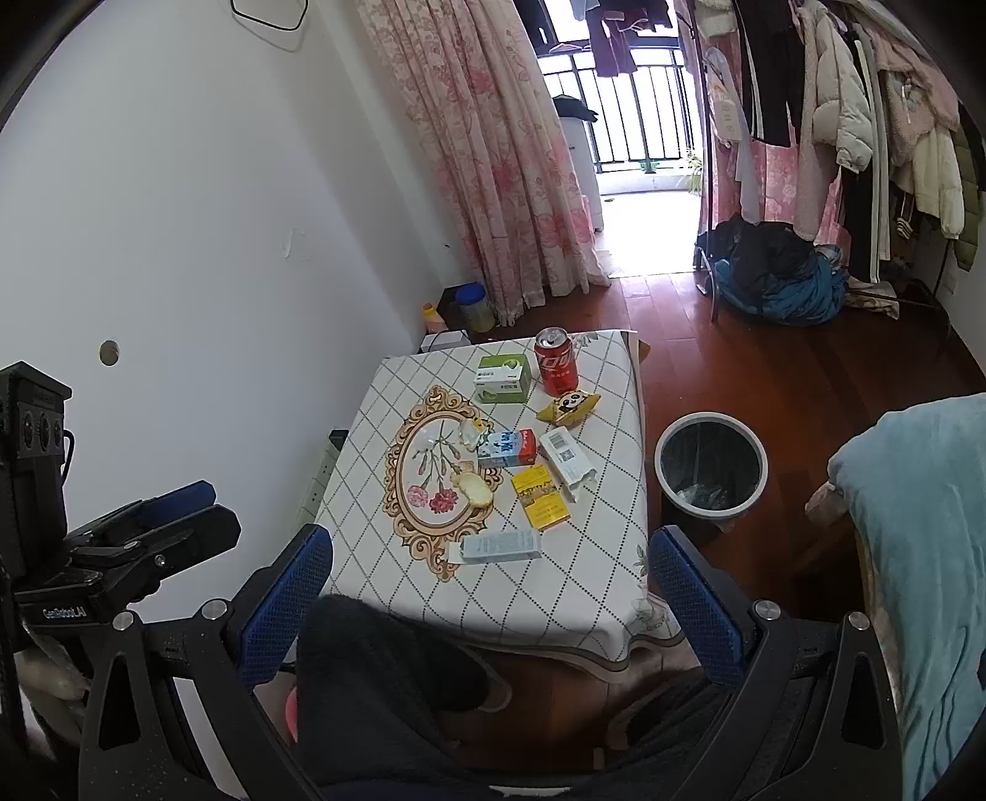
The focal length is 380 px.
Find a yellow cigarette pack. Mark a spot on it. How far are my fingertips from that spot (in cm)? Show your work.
Where the fingertips would meet: at (493, 524), depth: about 12.9 cm
Yellow cigarette pack: at (539, 496), depth: about 53.7 cm
Forward = object depth - fingertip depth = 53.7 - 12.9 = 40.8 cm
Right of the fingertips: about 6.9 cm
Down from the fingertips: about 7.4 cm
Straight-line distance = sqrt(forward^2 + right^2 + down^2) = sqrt(40.8^2 + 6.9^2 + 7.4^2) = 42.0 cm
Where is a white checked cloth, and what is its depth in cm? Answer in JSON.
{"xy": [583, 596], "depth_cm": 43.4}
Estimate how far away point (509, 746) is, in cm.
61.3
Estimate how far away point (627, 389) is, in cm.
62.5
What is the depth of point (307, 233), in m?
0.873
